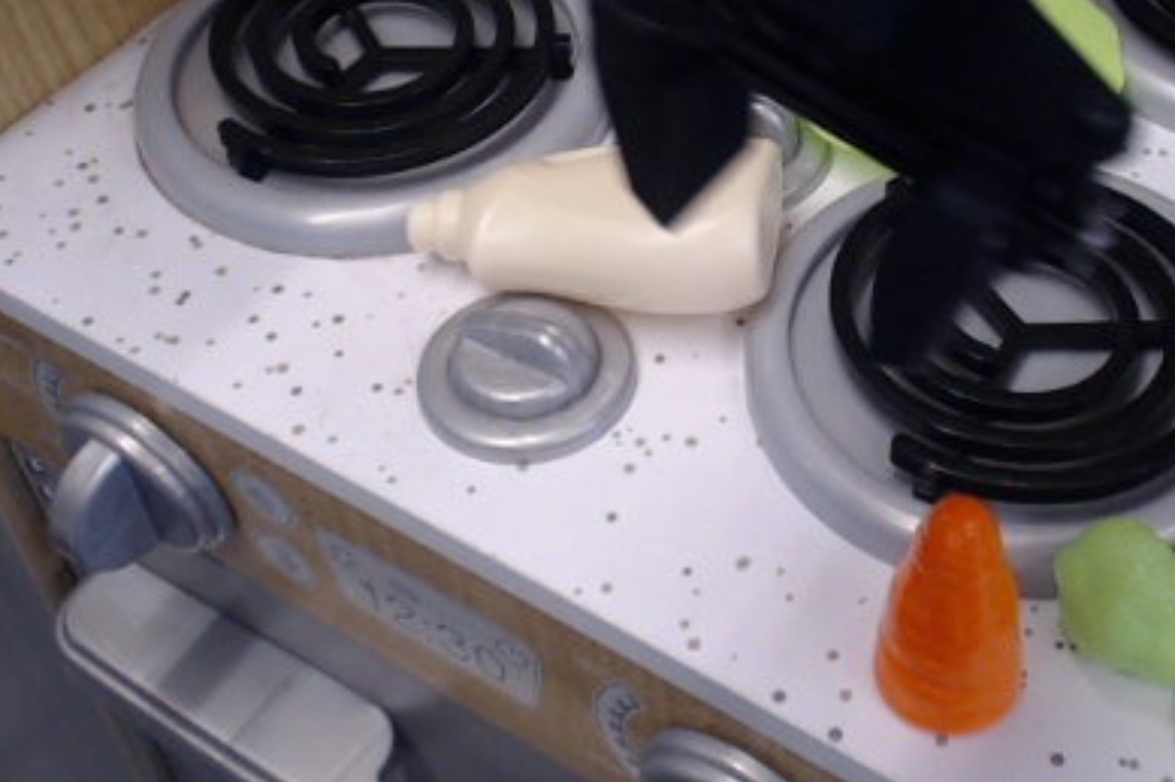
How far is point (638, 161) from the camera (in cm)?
31.3
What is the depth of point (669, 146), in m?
0.31
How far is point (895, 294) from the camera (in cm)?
29.1
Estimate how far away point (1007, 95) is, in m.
0.26
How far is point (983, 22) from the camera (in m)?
0.27
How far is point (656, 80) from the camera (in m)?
0.30
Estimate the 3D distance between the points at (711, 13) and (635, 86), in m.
0.02
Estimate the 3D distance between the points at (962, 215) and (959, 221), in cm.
0.2
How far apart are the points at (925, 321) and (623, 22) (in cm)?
6.7
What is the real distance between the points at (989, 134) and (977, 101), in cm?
1.2
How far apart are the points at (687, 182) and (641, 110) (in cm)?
2.9
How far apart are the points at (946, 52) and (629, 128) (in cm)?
6.7
